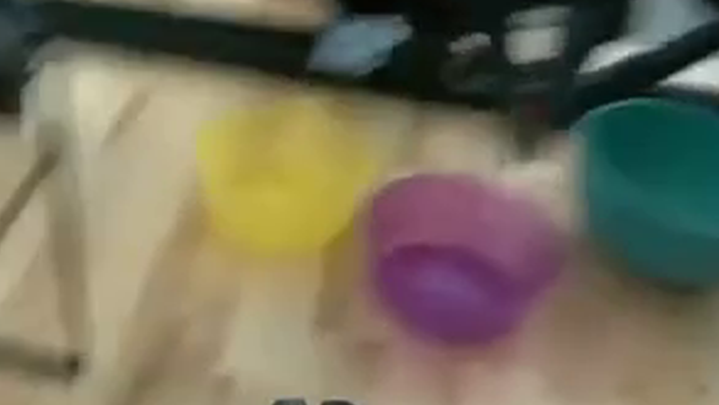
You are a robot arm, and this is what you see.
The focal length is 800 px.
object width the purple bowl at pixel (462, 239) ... 4 inches
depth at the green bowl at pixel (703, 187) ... 21 inches
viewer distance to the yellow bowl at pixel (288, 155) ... 23 inches
